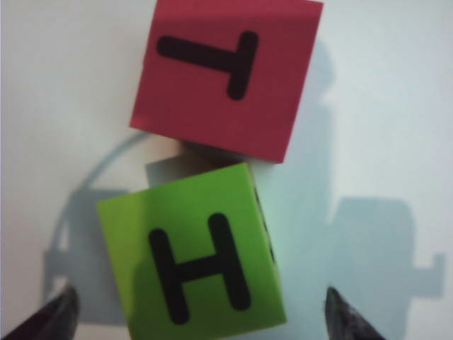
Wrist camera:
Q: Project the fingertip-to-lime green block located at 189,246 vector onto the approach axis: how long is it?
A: 1.3 cm
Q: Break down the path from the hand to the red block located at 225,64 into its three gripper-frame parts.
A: 0.6 cm right / 5.7 cm up / 4.1 cm forward
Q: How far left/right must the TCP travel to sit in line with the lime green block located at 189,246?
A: 0.5 cm left
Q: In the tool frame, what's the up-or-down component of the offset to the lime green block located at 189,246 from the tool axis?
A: 0.6 cm up
